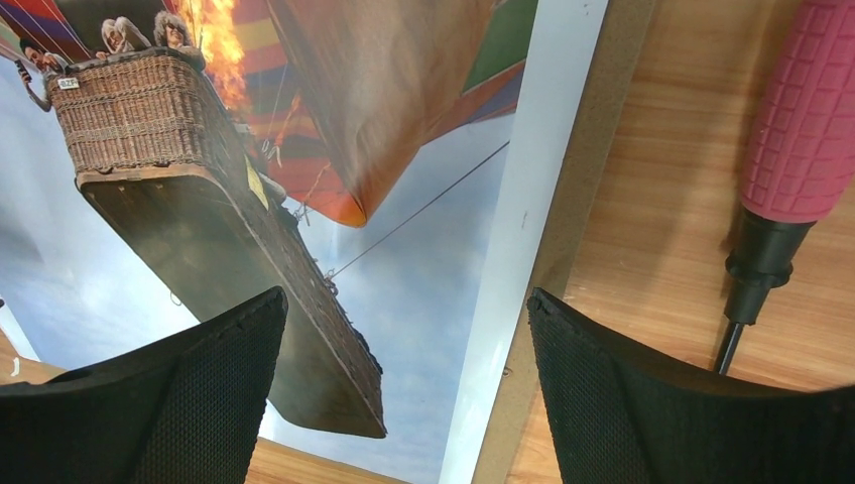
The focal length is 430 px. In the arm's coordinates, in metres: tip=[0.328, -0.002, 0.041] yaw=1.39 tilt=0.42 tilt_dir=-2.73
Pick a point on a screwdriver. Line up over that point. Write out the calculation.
Screwdriver: at (800, 163)
Where the gripper would land: (420, 266)
Error right in the image ~ 0.100 m
Error up in the image ~ 0.055 m
Image right, in the arm's axes = (cos(yaw), sin(yaw)) = (cos(1.39), sin(1.39)) = (0.180, 0.984)
Image up, in the arm's axes = (-sin(yaw), cos(yaw)) = (-0.984, 0.180)
Move = error right * image right + error up * image up = 0.100 * (0.180, 0.984) + 0.055 * (-0.984, 0.180) = (-0.036, 0.108) m
Target = tip + move = (0.328, -0.002) + (-0.036, 0.108) = (0.292, 0.106) m
Length of the move = sqrt((-0.036)**2 + 0.108**2) = 0.114 m
Lined up before the move (within 0.02 m)? 0.114 >= 0.02, so no
